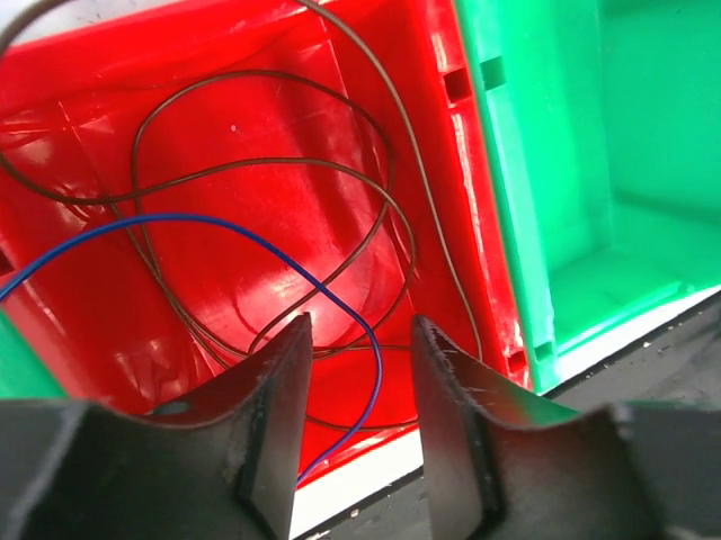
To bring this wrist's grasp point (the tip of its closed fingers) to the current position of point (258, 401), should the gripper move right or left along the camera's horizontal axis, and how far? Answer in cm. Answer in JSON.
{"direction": "left", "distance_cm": 1.8}

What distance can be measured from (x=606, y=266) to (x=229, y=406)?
21.3 cm

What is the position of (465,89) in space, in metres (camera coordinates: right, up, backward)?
(0.026, 0.047, -0.111)

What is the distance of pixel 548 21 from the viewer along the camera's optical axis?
18.9 cm

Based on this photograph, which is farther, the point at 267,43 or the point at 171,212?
the point at 171,212

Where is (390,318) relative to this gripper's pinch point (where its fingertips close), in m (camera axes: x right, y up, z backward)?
(0.014, -0.004, -0.063)

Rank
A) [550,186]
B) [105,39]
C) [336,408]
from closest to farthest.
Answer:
[105,39] → [336,408] → [550,186]

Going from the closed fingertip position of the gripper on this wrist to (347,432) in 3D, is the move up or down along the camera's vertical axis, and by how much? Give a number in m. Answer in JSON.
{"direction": "down", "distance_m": 0.047}

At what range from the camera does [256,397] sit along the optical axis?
8.2 centimetres

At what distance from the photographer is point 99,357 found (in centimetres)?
17.5

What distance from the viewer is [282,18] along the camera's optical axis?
0.364ft

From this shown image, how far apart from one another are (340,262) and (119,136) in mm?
97

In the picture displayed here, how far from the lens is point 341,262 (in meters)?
0.196

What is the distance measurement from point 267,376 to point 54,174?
0.119m

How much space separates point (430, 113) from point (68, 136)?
124 millimetres

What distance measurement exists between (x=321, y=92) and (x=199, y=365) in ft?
0.407

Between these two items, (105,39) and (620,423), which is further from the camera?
(105,39)

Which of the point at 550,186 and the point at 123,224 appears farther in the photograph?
the point at 550,186

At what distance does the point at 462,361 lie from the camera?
10.2cm

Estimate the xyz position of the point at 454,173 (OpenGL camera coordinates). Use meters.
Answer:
(0.025, 0.027, -0.121)

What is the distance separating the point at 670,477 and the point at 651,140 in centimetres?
21.4

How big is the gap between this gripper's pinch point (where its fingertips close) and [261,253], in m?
0.059

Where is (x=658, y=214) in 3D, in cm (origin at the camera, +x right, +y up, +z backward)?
(14.2, 2.9, -21.0)

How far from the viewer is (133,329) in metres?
0.177

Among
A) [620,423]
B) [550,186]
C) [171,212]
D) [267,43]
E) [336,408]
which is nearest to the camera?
[620,423]

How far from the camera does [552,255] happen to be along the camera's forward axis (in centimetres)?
22.9

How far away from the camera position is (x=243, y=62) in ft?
0.519
